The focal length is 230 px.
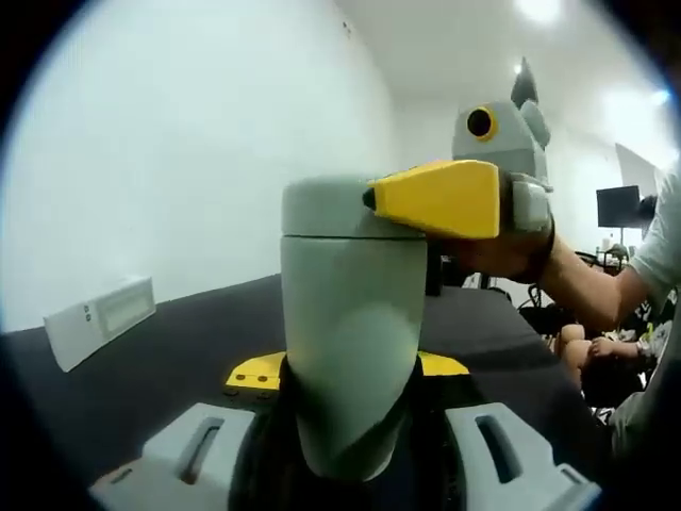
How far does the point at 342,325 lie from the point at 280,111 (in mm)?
792

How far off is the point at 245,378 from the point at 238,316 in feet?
0.969

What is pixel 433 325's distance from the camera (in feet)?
1.088

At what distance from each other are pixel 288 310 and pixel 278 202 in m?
0.665

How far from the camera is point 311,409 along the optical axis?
80 mm

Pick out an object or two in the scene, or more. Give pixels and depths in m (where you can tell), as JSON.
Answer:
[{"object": "white box", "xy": [101, 317]}, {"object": "black table", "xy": [213, 330], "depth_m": 0.273}, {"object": "grey-green cup", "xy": [351, 319], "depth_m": 0.070}]

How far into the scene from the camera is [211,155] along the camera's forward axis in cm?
43.5

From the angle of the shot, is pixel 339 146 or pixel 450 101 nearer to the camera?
pixel 339 146

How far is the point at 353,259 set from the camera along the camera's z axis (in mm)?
67

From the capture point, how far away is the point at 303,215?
7.0 cm

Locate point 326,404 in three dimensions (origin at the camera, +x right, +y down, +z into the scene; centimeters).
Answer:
(-0.8, 5.9, 7.6)

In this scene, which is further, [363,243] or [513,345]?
[513,345]

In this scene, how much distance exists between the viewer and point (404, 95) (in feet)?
6.498

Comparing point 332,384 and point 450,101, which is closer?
point 332,384

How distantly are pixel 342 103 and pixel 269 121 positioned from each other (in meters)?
0.625

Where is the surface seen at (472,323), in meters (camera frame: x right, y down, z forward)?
(0.218, 0.114, 0.327)

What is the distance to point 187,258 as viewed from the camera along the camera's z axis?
41.2 centimetres

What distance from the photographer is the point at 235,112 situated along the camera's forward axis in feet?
1.537
